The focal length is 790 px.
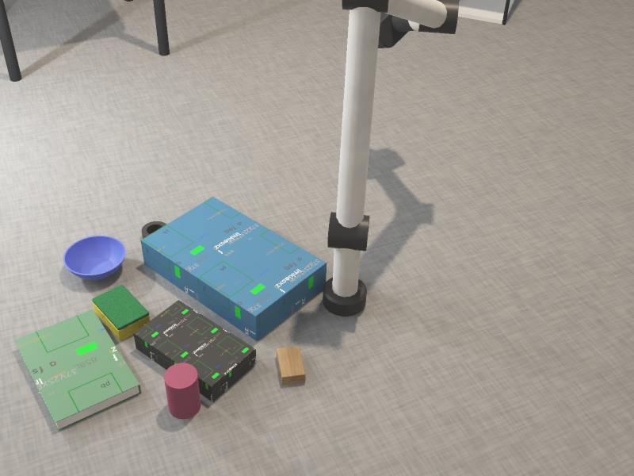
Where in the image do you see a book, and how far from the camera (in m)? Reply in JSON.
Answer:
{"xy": [77, 369], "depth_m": 1.217}

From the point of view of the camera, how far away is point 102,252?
1.447m

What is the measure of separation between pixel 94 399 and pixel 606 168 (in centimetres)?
117.7

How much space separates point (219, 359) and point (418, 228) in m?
0.518

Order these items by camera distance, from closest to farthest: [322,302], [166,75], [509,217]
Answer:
1. [322,302]
2. [509,217]
3. [166,75]

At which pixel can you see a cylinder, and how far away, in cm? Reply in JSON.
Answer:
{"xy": [182, 390], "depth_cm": 113.4}

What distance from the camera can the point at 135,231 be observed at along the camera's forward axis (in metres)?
1.513

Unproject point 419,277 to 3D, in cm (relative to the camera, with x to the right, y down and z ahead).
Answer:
(18.7, 7.1, 143.1)

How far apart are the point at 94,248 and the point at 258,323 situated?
0.376 metres

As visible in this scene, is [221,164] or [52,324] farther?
[221,164]

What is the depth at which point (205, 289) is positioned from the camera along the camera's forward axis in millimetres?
1329

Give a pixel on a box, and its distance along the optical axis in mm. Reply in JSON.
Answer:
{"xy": [234, 266], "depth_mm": 1352}

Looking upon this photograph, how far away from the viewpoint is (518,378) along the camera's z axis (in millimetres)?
1252

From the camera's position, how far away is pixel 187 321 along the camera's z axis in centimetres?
127.8

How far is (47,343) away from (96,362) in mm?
94

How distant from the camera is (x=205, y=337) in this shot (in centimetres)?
125.2

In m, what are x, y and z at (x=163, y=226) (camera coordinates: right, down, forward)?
(-0.280, -0.021, 1.432)

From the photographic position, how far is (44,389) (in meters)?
1.184

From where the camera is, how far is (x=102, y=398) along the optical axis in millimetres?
1174

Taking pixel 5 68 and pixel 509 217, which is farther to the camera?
pixel 5 68
